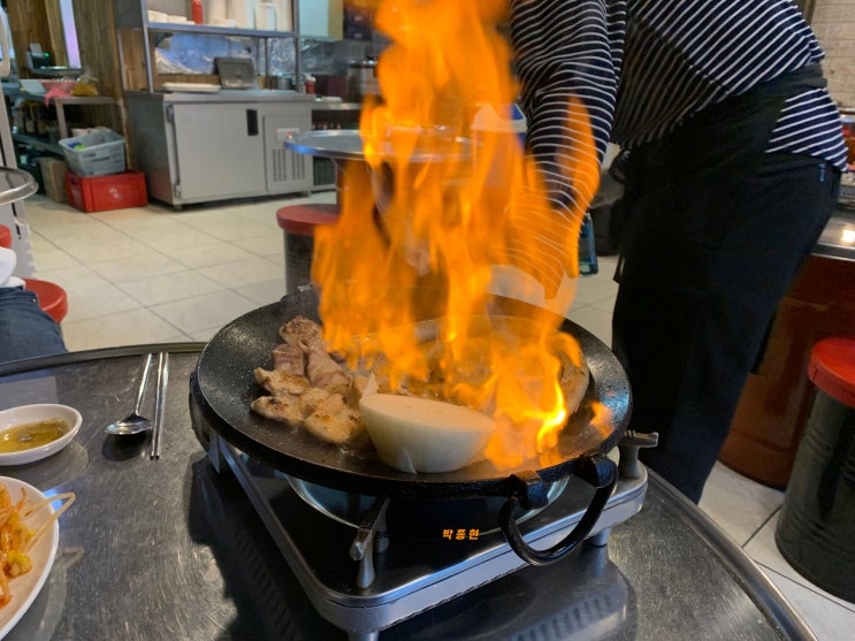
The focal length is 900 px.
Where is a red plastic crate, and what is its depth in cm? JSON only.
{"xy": [106, 191], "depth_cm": 397.3}
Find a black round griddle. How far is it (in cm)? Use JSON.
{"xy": [367, 468], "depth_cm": 75.2}
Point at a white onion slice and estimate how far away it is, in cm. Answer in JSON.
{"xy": [424, 433], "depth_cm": 73.8}
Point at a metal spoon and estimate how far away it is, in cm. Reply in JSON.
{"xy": [134, 417], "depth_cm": 101.0}
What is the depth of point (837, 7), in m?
3.059
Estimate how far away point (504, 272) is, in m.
1.015
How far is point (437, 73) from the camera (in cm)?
106.1
